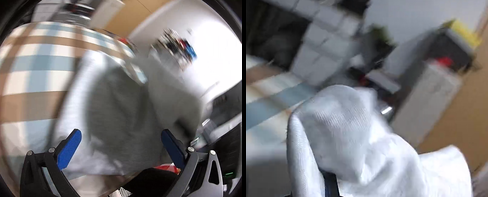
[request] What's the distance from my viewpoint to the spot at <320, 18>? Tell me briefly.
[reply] Somewhere near 1.56 meters.
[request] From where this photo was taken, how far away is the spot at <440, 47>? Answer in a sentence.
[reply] The depth is 1.59 meters.
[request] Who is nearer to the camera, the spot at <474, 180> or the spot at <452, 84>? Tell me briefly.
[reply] Looks like the spot at <452, 84>.
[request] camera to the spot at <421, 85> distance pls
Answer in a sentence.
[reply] I'd say 1.50 meters.
